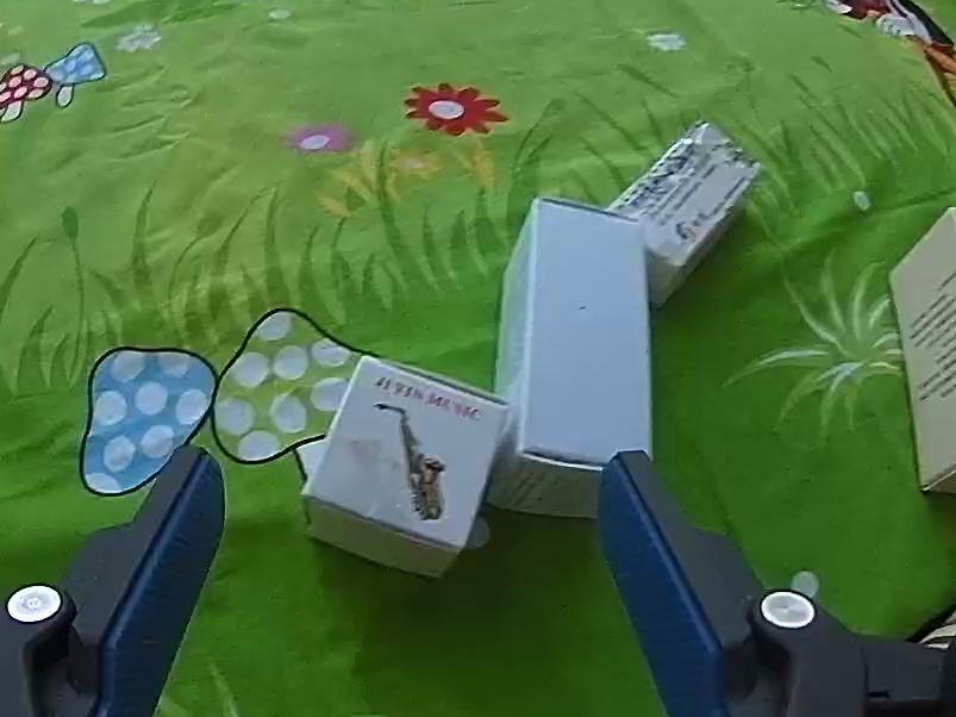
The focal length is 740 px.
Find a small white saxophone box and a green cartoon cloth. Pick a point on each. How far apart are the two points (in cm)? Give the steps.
Small white saxophone box: pixel (402, 469), depth: about 17.0 cm
Green cartoon cloth: pixel (301, 219), depth: about 26.3 cm
Offset in the image plane: about 7.5 cm
Depth offset = 26.3 - 17.0 = 9.3 cm
Distance = sqrt(offset in the image plane^2 + depth offset^2) = sqrt(7.5^2 + 9.3^2) = 11.9 cm
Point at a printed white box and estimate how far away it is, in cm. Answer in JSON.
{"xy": [688, 195], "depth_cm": 24.9}
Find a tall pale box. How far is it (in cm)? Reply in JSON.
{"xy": [575, 338], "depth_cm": 19.4}
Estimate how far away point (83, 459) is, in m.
0.206
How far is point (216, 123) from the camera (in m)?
0.291
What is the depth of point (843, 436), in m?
0.225
